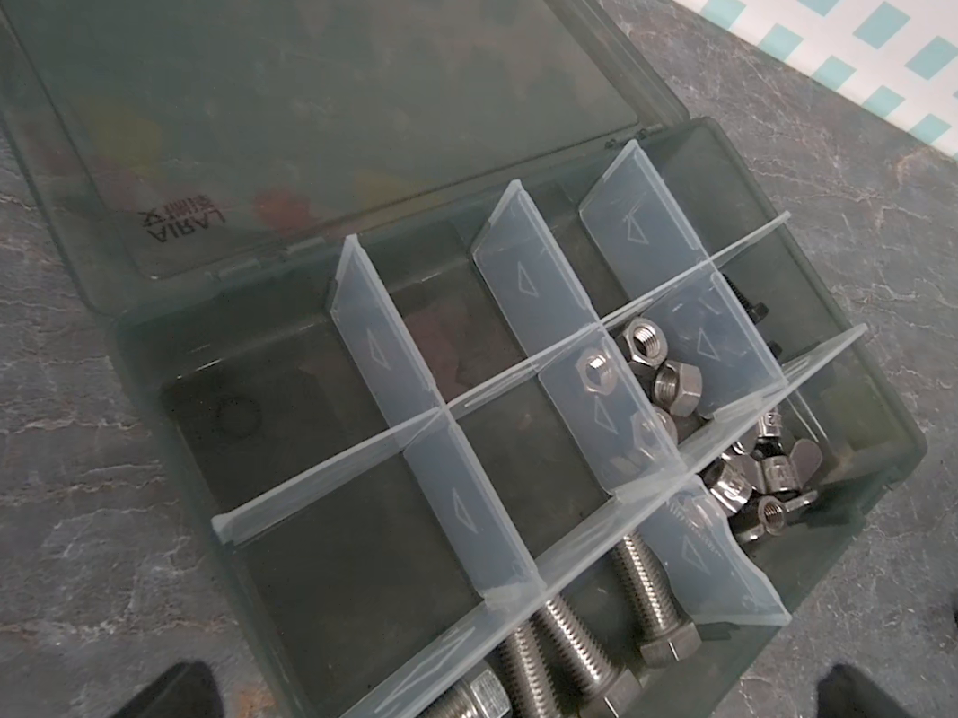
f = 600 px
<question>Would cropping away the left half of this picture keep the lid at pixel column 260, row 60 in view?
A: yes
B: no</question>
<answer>B</answer>
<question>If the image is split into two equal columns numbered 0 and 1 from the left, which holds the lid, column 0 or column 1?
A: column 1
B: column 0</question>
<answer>B</answer>
